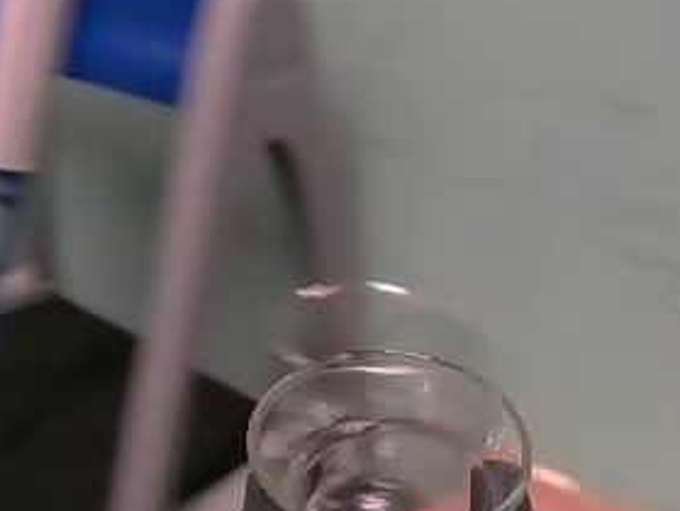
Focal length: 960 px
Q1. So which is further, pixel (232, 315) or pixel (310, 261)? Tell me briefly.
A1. Pixel (232, 315) is the farther one.

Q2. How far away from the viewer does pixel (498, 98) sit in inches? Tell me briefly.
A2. Roughly 16.6 inches.

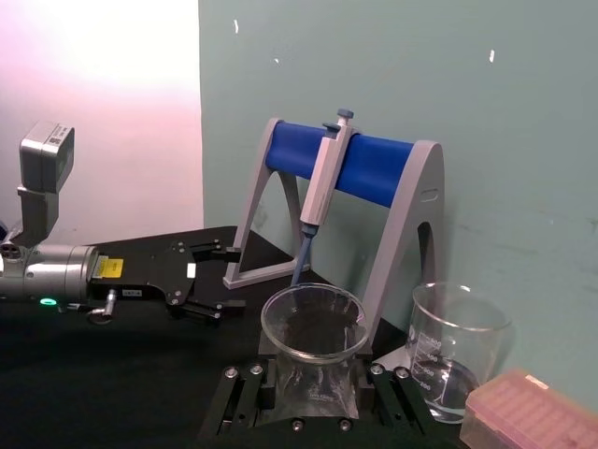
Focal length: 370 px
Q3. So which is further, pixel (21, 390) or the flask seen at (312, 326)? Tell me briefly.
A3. Pixel (21, 390) is the farther one.

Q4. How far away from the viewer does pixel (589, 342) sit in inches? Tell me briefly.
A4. Roughly 13.4 inches.

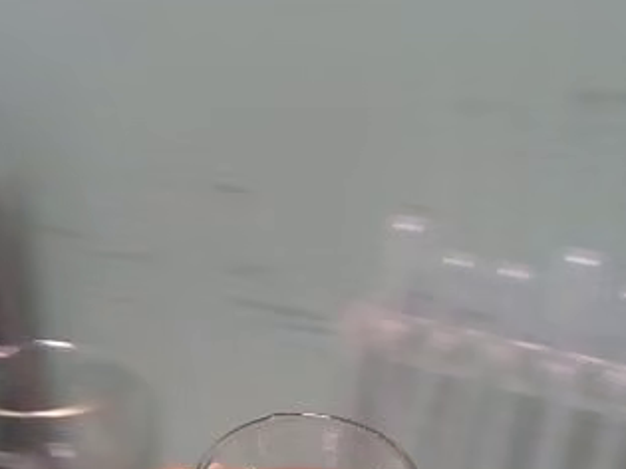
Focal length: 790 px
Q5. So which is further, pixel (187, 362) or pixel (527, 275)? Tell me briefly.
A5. Pixel (187, 362) is the farther one.

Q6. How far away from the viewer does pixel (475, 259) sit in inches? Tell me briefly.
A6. Roughly 14.6 inches.

